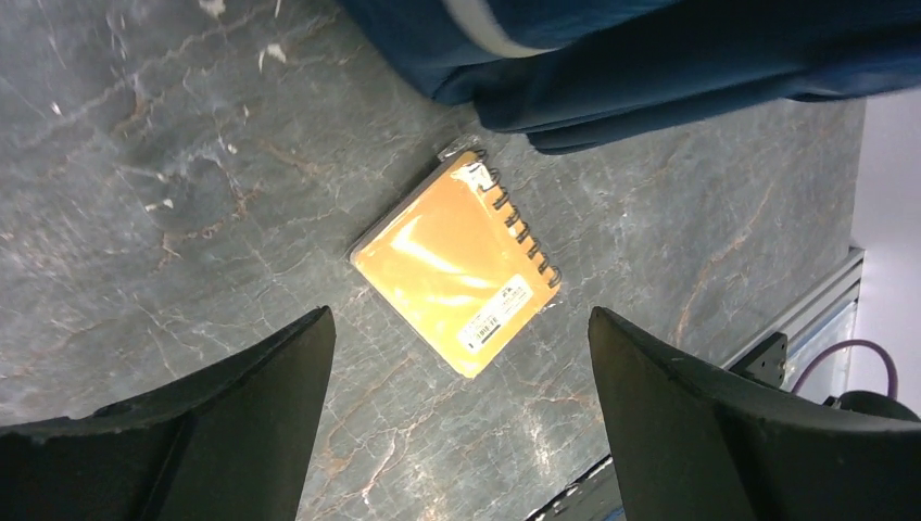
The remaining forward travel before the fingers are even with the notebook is 0.073 m.
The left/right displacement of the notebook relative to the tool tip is 0.007 m left.
